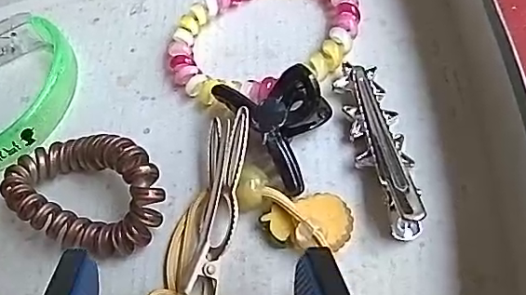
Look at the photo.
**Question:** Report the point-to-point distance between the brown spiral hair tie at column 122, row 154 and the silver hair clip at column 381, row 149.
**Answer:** 78 mm.

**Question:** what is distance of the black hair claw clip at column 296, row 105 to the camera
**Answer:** 170 mm.

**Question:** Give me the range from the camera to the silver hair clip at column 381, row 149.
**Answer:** 161 mm.

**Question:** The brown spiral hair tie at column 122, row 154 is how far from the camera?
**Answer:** 175 mm.

